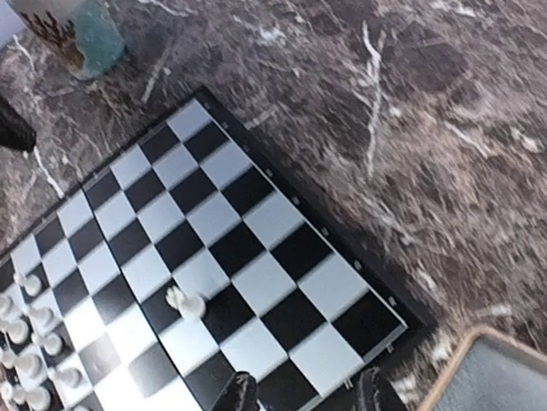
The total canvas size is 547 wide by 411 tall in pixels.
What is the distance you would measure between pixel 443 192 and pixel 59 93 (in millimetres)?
437

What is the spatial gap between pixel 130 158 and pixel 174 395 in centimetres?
19.9

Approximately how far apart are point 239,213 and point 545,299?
0.700ft

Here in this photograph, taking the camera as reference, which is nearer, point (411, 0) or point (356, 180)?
point (356, 180)

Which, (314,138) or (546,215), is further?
(314,138)

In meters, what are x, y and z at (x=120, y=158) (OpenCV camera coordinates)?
(-0.134, -0.039, 0.365)

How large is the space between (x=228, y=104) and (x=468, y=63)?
8.39 inches

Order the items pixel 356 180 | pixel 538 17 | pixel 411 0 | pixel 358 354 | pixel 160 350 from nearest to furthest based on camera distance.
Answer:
pixel 358 354, pixel 160 350, pixel 356 180, pixel 538 17, pixel 411 0

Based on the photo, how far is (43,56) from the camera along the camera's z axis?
20.85 inches

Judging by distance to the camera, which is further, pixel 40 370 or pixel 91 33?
pixel 91 33

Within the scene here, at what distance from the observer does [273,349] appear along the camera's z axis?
10.07 inches

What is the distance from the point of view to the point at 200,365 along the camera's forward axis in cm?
26.3

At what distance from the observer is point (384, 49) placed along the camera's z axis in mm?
363

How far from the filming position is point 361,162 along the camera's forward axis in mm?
316

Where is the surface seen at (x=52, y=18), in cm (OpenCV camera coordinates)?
(-22.8, -18.3, 37.8)

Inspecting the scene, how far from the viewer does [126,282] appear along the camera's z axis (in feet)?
1.003

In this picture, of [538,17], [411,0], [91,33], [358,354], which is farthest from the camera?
[91,33]

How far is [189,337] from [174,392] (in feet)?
0.124

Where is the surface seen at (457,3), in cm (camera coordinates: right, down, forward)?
(17.7, -19.4, 36.5)

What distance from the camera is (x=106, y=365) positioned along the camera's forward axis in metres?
0.279

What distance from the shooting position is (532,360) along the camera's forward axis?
0.219 m

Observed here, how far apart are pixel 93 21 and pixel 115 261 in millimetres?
265

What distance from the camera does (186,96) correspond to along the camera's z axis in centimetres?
37.8
